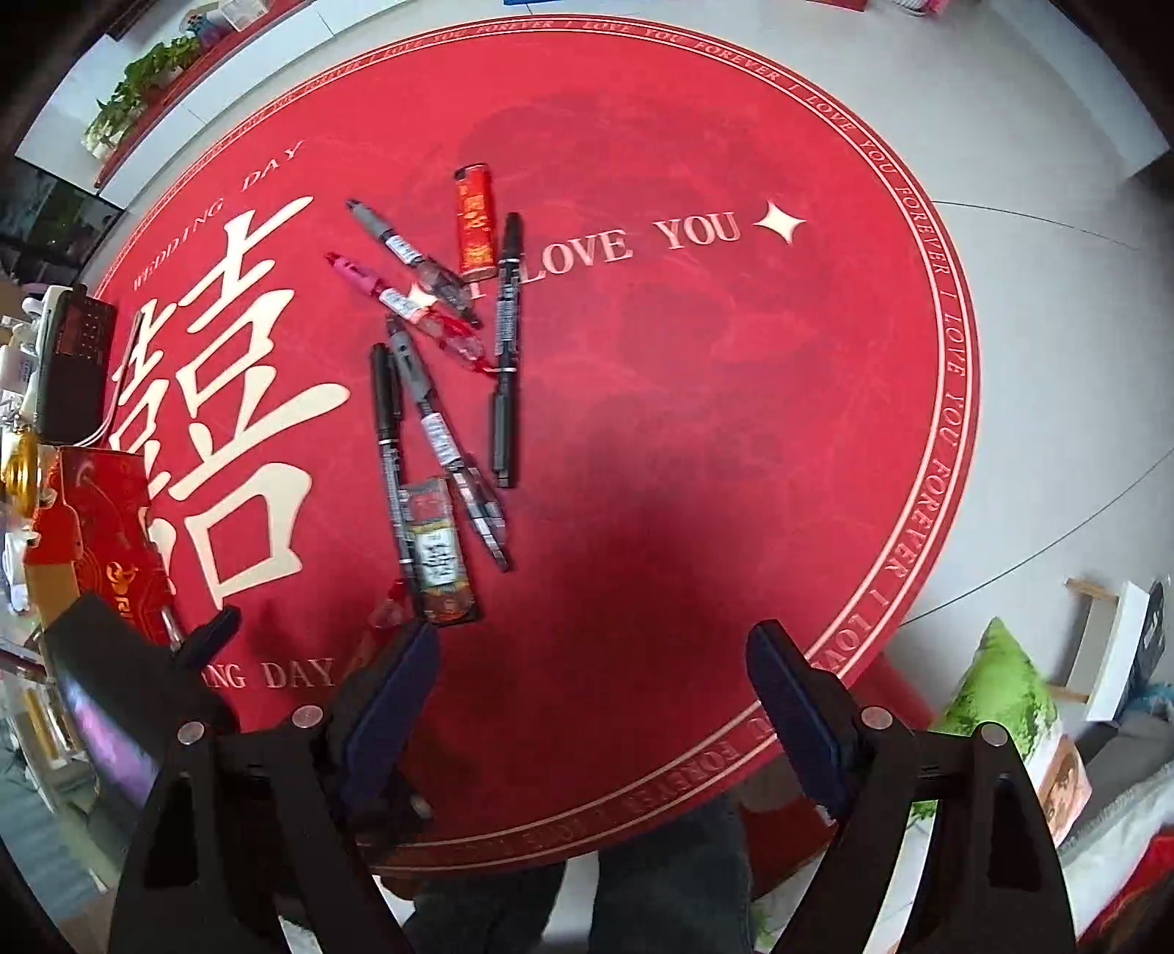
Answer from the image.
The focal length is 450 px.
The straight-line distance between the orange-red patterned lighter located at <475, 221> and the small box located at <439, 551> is one hundred sixty-seven millimetres.
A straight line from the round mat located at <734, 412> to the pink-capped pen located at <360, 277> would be two hundred nine millimetres long.
